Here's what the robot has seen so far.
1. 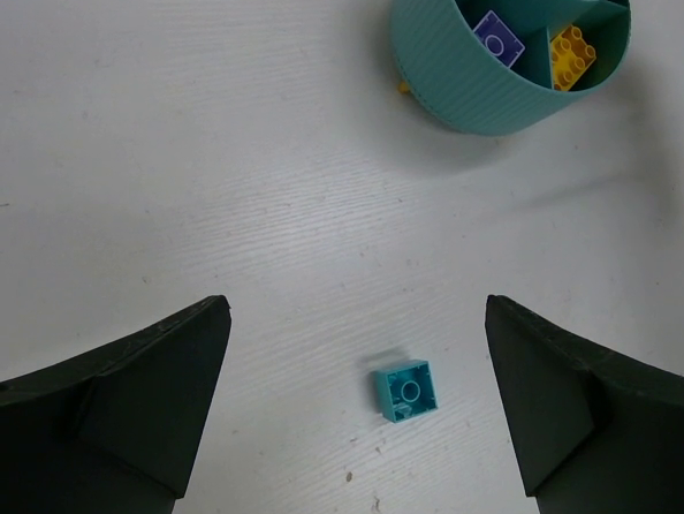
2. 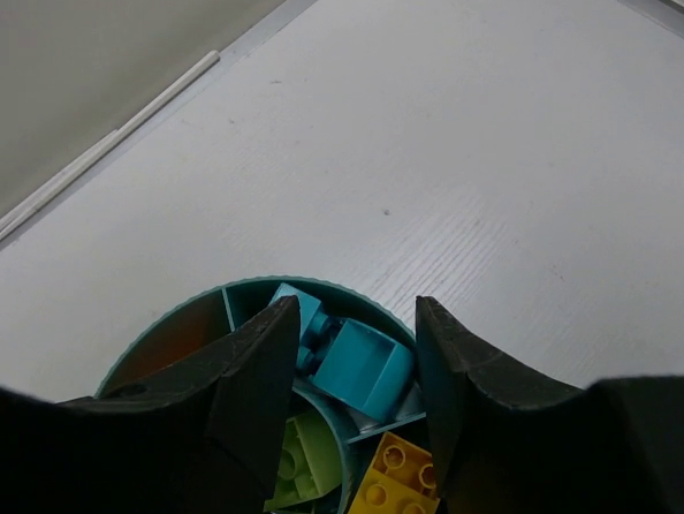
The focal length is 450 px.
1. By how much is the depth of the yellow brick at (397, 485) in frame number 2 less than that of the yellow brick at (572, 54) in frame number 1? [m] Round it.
0.13 m
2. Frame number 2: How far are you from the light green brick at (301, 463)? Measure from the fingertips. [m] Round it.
0.08 m
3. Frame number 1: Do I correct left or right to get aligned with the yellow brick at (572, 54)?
right
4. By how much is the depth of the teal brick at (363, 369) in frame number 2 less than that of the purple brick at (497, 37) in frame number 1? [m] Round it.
0.09 m
